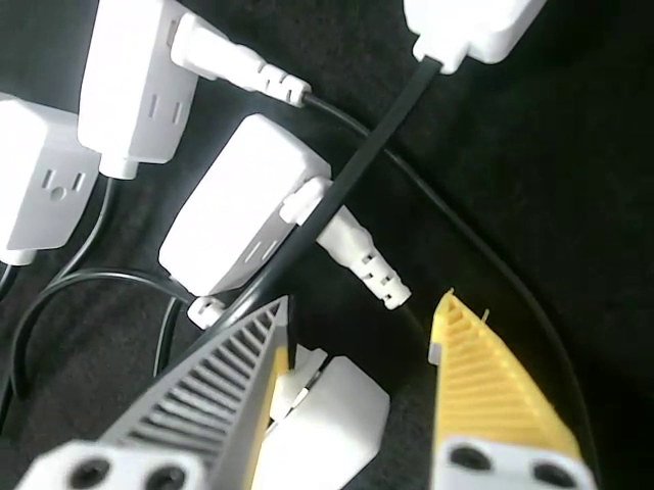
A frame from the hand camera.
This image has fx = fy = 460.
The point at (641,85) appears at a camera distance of one hundred ten millimetres.
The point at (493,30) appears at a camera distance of one hundred millimetres.
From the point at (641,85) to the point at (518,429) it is eighty-seven millimetres.
